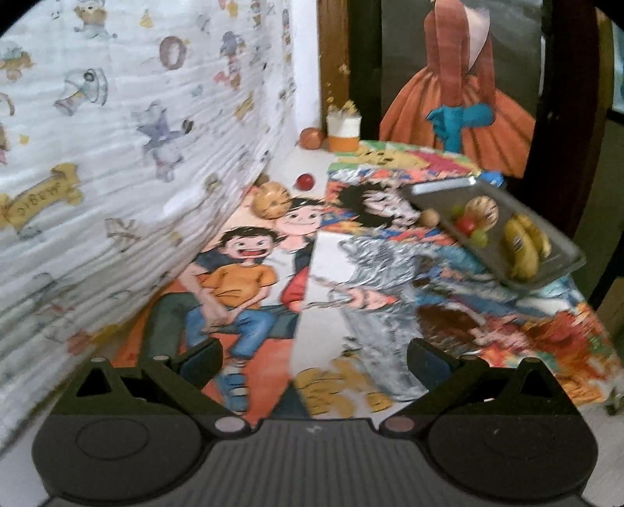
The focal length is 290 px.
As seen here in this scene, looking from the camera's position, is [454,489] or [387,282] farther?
[387,282]

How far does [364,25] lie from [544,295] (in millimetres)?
920

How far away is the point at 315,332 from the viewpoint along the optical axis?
0.780 ft

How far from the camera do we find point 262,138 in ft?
1.490

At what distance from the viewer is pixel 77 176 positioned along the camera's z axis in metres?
0.131

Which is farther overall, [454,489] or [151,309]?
[151,309]

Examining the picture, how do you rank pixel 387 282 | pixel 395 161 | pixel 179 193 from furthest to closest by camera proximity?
pixel 395 161, pixel 387 282, pixel 179 193

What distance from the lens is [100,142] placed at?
143mm

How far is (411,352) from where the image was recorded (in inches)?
5.37

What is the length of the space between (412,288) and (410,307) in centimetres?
2.9

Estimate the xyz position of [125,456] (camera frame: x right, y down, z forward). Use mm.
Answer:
(-37, 36, 39)

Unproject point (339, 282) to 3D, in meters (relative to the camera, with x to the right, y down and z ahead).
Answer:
(0.025, 0.012, 0.290)

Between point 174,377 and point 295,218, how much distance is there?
0.346m

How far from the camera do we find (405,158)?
0.643m

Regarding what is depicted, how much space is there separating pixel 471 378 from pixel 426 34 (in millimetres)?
1024

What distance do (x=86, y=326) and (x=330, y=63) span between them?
76.5cm

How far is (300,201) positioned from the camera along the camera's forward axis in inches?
17.91

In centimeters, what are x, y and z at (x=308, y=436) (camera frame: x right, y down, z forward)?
(-0.1, 3.4, 5.3)

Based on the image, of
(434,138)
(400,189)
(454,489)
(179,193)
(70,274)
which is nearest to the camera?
(454,489)

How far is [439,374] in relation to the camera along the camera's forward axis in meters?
0.104

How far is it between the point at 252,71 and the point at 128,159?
266 mm

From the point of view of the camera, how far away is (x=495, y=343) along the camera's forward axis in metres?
0.214
